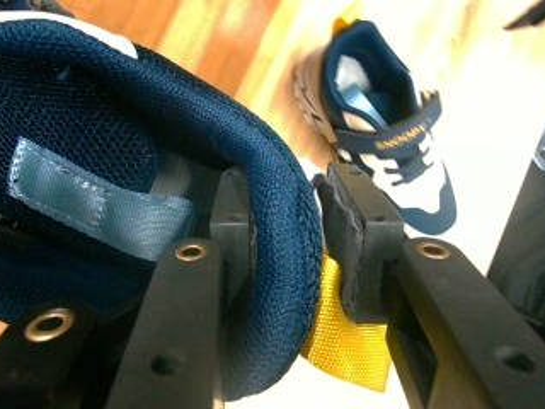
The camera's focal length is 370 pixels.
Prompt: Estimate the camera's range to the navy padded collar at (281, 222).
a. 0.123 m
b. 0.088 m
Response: b

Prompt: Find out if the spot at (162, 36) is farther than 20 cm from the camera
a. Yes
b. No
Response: a

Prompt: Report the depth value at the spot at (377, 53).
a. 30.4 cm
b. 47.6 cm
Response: a

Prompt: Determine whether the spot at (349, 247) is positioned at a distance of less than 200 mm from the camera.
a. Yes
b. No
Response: a

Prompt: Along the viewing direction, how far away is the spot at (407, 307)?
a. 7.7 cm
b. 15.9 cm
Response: a

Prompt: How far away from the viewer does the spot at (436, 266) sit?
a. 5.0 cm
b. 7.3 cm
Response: b

